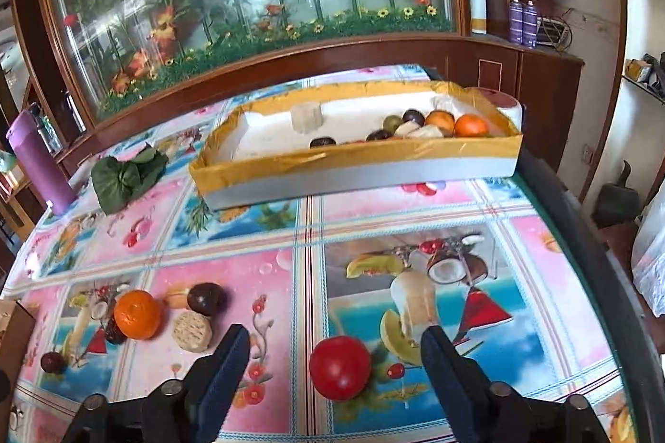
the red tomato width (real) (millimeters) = 30
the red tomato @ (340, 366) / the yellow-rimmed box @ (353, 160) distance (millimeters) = 151
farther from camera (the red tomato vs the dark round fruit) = dark round fruit
